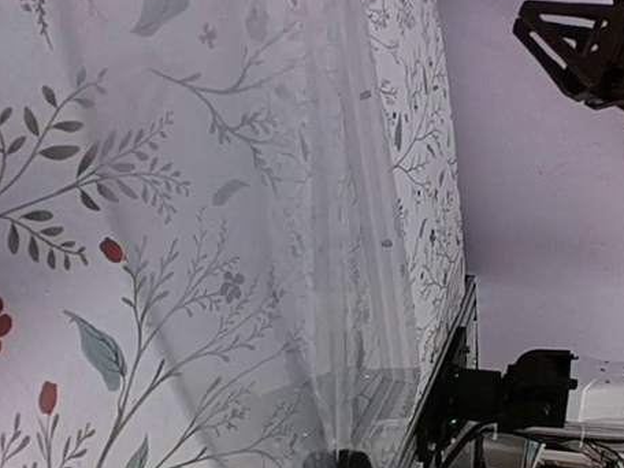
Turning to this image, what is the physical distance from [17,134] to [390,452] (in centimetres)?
36.5

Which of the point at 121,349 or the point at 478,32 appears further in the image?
the point at 478,32

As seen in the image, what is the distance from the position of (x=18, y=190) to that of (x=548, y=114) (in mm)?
586

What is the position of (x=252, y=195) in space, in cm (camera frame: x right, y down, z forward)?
(-2.6, -1.7, 20.1)

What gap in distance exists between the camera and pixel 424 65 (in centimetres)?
43.9

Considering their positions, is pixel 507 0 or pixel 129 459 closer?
pixel 129 459

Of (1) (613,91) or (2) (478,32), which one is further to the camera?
(2) (478,32)

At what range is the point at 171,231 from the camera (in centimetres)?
16.0

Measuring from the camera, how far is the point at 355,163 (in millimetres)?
292

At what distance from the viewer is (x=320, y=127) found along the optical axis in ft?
0.831

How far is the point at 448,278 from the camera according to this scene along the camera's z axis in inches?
20.63

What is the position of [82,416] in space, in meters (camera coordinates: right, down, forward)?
(-0.070, 0.055, 0.124)

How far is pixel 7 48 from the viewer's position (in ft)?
0.331

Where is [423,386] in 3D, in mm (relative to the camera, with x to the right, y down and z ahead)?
(111, 153, 442)

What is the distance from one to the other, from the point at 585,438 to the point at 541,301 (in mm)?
282

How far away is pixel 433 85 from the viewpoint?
0.465 meters

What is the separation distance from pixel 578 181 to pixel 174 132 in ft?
1.823

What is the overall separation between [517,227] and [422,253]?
0.846ft

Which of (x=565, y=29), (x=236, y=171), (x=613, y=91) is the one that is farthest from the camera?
(x=565, y=29)

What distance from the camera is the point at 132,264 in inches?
5.67

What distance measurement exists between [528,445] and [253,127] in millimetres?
844

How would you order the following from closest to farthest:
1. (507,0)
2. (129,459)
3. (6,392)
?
(6,392)
(129,459)
(507,0)

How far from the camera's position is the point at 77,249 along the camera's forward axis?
0.412 ft
